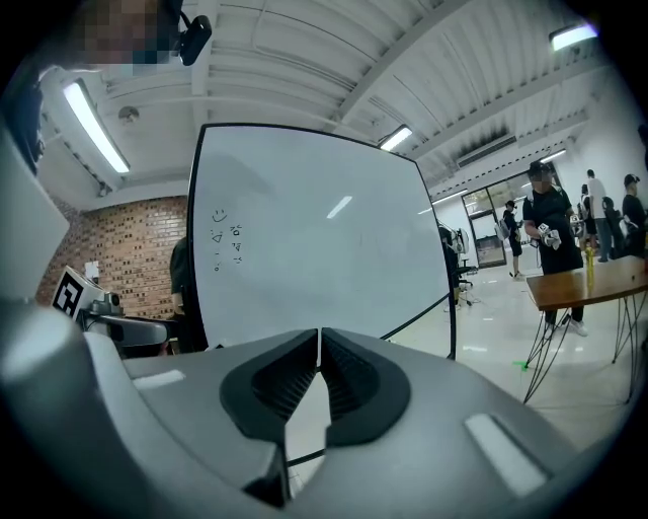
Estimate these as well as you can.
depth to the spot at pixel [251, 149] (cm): 41
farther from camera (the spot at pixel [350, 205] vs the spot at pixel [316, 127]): spot at pixel [316, 127]
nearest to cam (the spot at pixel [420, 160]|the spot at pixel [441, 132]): spot at pixel [441, 132]
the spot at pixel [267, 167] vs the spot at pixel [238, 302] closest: spot at pixel [238, 302]
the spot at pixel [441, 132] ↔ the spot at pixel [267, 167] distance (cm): 265
